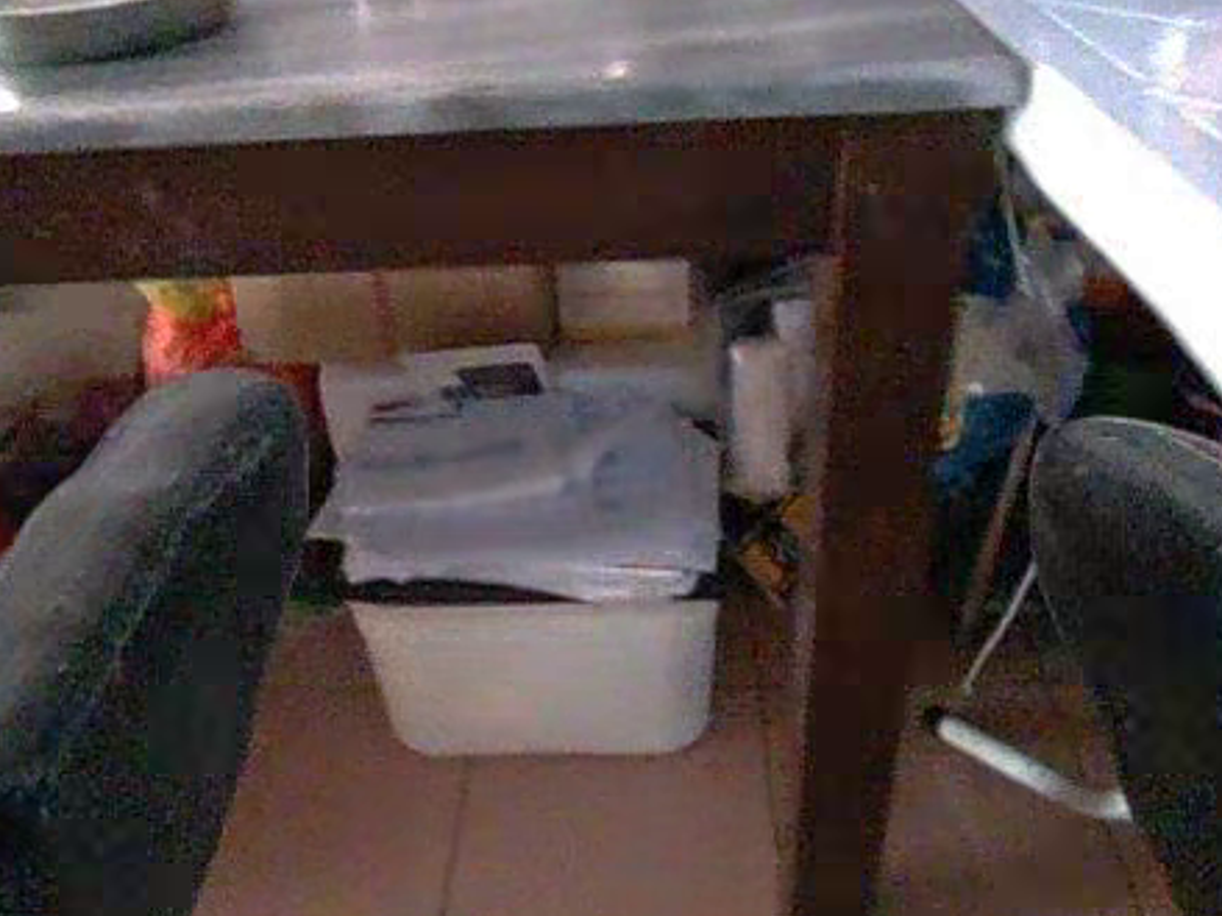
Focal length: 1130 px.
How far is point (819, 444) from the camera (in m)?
0.56
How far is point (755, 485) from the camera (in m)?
0.99
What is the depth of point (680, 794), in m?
0.97
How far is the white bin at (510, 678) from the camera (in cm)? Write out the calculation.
Actual span ≈ 28.9 cm
Edge pixels: (377, 680), (714, 677)
Apparent span = √((714 - 377)² + (680 - 677)²) = 337 px
Depth = focal length × actual span / apparent span = 1130 × 28.9 / 337 = 96.9 cm
